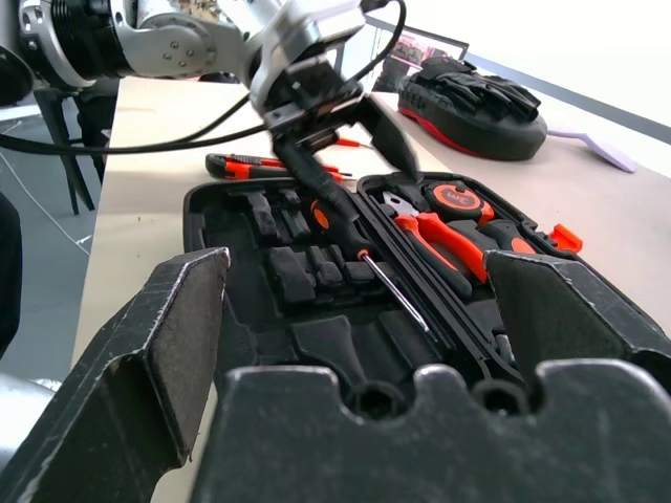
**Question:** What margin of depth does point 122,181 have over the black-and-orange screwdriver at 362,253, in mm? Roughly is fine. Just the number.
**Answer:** 88

